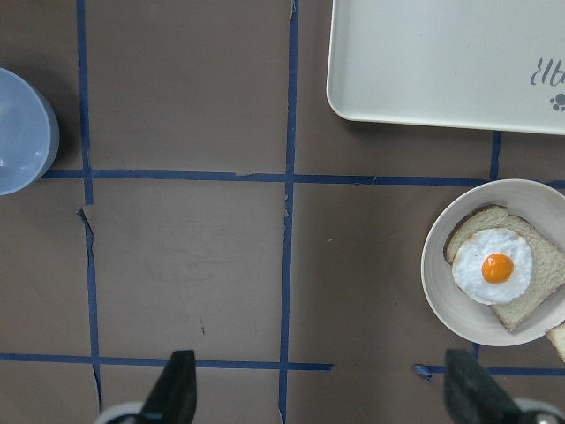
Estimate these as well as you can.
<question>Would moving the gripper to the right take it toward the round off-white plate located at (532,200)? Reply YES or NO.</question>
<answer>YES</answer>
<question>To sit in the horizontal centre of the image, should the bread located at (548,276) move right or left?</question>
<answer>left</answer>
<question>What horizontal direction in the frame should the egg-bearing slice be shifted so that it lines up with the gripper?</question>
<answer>left</answer>
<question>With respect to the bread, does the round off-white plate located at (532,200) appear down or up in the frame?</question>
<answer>up</answer>
